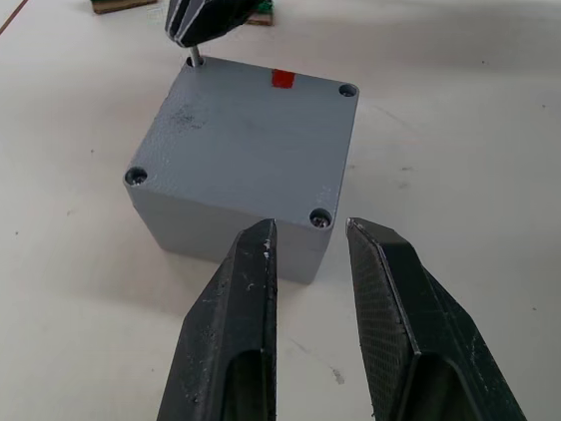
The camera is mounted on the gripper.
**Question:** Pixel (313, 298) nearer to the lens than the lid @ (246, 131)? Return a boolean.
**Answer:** False

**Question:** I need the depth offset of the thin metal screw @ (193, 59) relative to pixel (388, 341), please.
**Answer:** 3.7 inches

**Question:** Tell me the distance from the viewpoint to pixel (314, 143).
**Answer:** 5.7 inches

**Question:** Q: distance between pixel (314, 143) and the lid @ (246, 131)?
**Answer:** 1.0 inches

